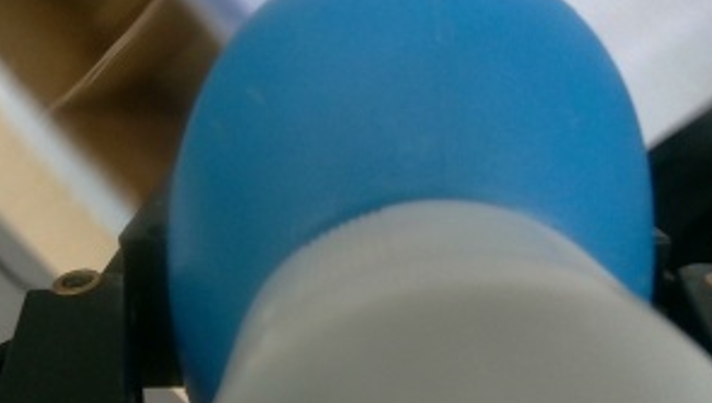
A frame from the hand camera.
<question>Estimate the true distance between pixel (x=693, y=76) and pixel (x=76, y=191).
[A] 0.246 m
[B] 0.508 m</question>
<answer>[B]</answer>
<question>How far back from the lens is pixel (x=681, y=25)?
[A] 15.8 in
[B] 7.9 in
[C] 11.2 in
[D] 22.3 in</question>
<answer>[A]</answer>
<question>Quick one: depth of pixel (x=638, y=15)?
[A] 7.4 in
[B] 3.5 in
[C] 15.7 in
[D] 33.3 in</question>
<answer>[C]</answer>
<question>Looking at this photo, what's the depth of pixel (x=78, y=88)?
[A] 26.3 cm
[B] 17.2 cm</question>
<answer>[A]</answer>
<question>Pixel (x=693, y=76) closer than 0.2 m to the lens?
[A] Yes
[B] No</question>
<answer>[B]</answer>
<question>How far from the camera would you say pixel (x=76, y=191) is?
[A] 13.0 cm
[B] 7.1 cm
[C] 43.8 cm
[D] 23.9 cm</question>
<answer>[C]</answer>
